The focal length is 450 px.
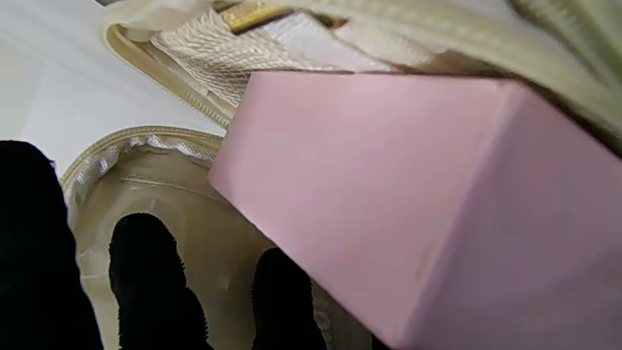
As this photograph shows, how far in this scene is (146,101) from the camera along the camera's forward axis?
0.411m

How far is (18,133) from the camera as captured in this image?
0.326m

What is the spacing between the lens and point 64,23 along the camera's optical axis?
1.130 ft

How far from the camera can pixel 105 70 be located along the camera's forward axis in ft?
1.235

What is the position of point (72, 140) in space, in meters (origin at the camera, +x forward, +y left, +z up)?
(0.359, 0.197, 0.029)

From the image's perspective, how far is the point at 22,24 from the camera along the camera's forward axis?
0.322 meters

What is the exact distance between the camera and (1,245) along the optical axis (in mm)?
79

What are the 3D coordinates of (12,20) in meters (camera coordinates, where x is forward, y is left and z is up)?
(0.316, 0.219, 0.114)

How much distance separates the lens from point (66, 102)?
35.4 centimetres

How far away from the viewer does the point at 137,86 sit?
0.402m

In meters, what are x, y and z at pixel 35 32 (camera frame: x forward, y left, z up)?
(0.330, 0.210, 0.108)

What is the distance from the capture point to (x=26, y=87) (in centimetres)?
32.8
